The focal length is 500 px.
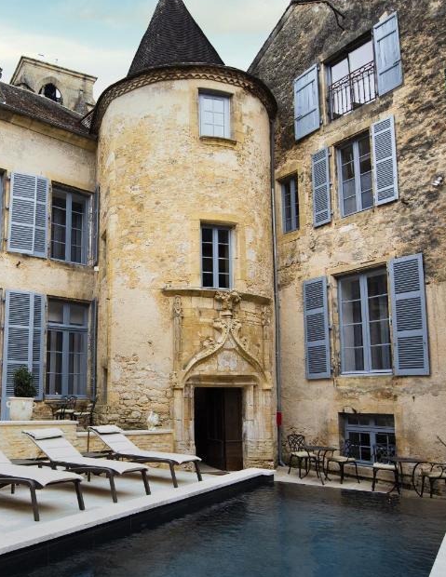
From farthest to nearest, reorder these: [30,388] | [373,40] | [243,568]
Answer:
[373,40]
[30,388]
[243,568]

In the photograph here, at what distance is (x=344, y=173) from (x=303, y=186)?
0.97m

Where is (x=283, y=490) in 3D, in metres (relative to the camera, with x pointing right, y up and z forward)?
(0.89, -2.97, 7.15)

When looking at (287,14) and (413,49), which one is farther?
(287,14)

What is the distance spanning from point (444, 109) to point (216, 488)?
7731mm

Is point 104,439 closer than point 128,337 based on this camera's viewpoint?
Yes

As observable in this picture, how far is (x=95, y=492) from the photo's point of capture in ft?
20.1

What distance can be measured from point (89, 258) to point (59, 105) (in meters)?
5.82

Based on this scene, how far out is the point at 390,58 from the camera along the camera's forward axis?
10.6m

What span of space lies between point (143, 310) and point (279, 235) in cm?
392

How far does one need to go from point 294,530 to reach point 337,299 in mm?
6416

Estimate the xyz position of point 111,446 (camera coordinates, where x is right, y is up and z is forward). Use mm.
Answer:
(-1593, -2252, 6950)

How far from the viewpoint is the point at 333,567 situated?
12.7 feet

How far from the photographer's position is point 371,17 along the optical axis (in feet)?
36.9

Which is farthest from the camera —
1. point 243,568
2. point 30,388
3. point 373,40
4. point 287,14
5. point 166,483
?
point 287,14

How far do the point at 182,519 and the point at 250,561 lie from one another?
1567mm

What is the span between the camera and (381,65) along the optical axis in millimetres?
10760

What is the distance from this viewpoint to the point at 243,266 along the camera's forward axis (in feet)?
35.8

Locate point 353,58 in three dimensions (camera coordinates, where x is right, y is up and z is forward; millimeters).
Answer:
(2877, 5068, 11667)

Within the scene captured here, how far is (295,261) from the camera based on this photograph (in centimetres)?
1162

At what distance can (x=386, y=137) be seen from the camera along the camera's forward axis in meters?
10.3

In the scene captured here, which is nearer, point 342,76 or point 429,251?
point 429,251

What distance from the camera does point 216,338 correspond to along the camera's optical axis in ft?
33.8
